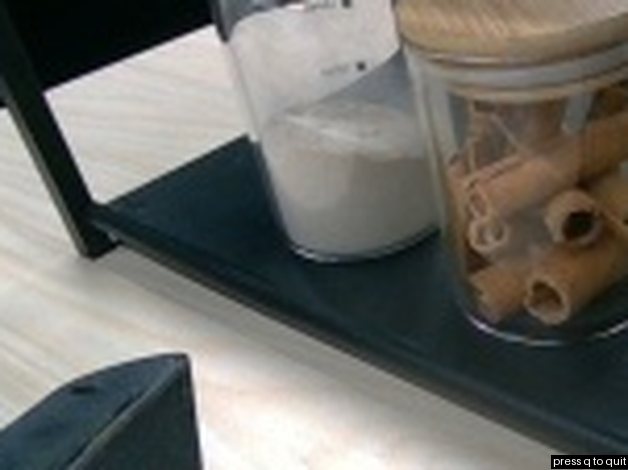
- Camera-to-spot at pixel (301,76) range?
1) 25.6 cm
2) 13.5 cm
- 1
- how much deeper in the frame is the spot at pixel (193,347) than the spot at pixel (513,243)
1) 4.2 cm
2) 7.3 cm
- 2
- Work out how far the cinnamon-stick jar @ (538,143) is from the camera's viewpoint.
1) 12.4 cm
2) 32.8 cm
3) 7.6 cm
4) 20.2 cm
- 4
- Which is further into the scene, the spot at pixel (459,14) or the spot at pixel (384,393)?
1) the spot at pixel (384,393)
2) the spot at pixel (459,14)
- 1
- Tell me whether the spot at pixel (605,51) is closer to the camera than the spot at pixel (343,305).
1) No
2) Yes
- 2
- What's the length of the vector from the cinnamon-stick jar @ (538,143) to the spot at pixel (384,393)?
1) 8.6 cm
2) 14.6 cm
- 1
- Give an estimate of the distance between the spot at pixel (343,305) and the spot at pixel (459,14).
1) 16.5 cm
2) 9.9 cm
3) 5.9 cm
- 2
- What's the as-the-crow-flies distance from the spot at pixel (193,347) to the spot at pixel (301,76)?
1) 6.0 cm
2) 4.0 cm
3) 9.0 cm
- 3
